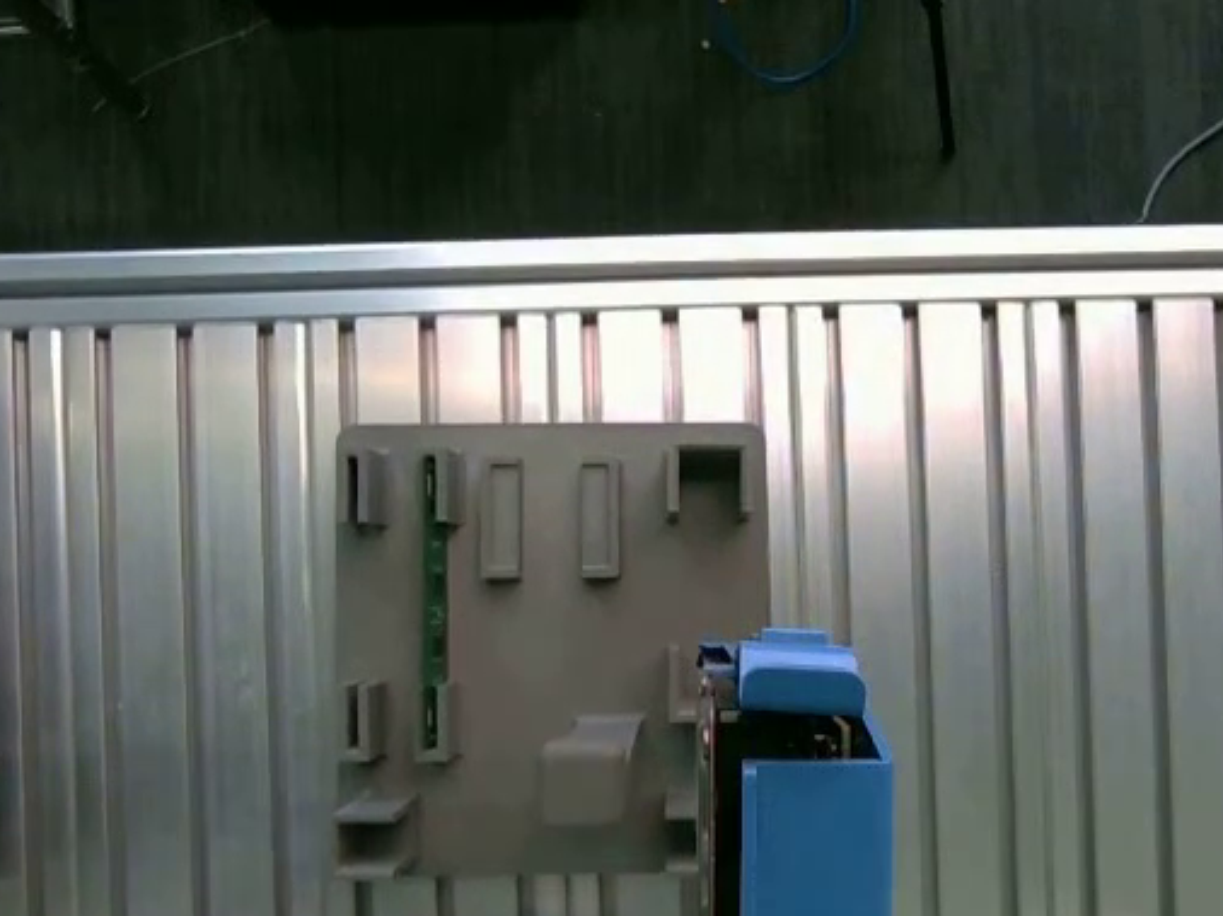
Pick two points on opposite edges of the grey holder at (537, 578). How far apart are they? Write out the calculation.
True size ≈ 21.2 cm
Edge pixels: (551, 426), (551, 871)
Size in the image = 871 − 426 = 445 px
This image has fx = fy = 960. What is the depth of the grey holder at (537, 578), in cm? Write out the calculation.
Distance = focal length × true size / size in the image = 960 × 21.2 / 445 = 45.7 cm
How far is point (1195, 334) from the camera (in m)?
0.476
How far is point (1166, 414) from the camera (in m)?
0.475
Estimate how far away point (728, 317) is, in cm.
46.9
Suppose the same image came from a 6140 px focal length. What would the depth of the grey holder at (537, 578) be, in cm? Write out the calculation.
Distance = focal length × true size / size in the image = 6140 × 21.2 / 445 = 292.5 cm
